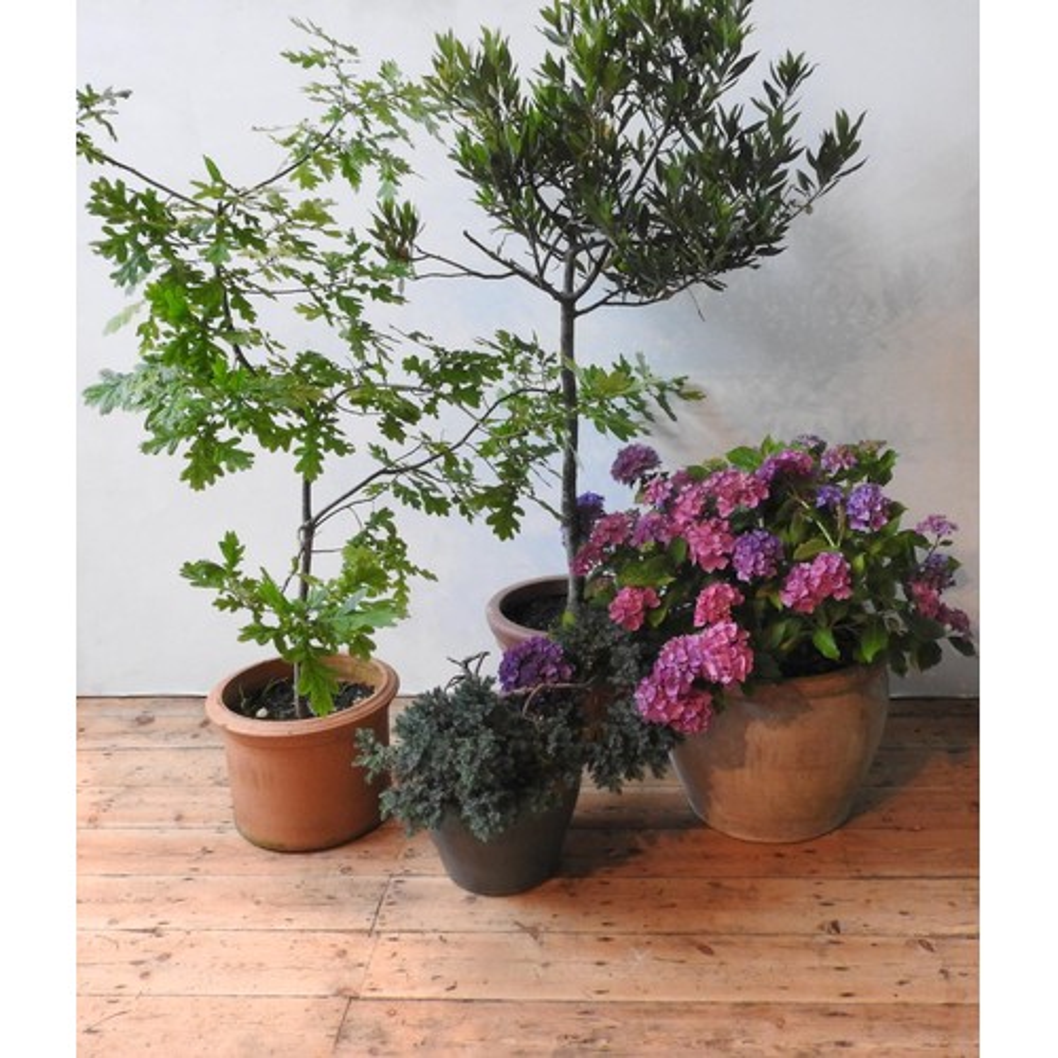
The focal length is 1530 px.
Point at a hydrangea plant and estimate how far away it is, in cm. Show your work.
Position in the image: (767, 572)
Edges: (585, 576), (957, 563)
Size in pixels = sqrt((957 - 585)^2 + (576 - 563)^2) = 372 px
True size: about 68.5 cm
Depth = focal length * true size / size in pixels = 1530 * 68.5 / 372 = 281.7 cm
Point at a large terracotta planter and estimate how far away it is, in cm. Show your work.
Position in the image: (786, 756)
Edges: (695, 809), (887, 697)
Size in pixels = sqrt((887 - 695)^2 + (809 - 697)^2) = 222 px
True size: about 41.4 cm
Depth = focal length * true size / size in pixels = 1530 * 41.4 / 222 = 285.3 cm
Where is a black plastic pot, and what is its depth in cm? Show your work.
Position in the image: (506, 849)
Edges: (445, 868), (568, 828)
Size in pixels = sqrt((568 - 445)^2 + (868 - 828)^2) = 129 px
True size: about 23.3 cm
Depth = focal length * true size / size in pixels = 1530 * 23.3 / 129 = 276.3 cm
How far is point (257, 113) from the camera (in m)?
3.329
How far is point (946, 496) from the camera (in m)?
3.427
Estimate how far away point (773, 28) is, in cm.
321.2
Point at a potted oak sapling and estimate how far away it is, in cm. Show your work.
Position in the image: (312, 405)
Edges: (299, 24), (343, 836)
Size in pixels = sqrt((343 - 299)^2 + (836 - 24)^2) = 813 px
True size: about 150.4 cm
Depth = focal length * true size / size in pixels = 1530 * 150.4 / 813 = 283.0 cm
